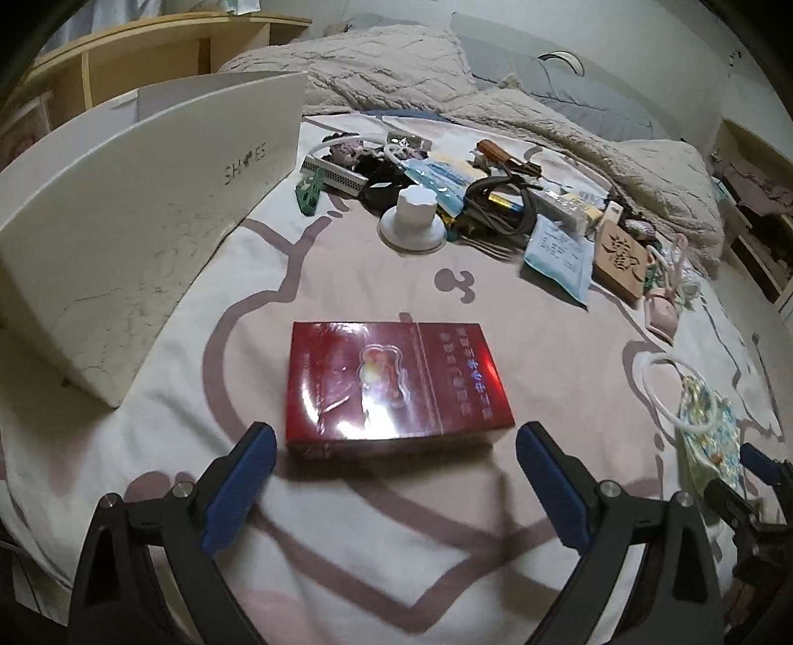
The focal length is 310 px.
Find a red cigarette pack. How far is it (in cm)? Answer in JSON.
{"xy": [370, 388], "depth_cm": 11.3}
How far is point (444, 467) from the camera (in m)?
0.12
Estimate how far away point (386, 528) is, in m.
0.10
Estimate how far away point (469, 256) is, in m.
0.22
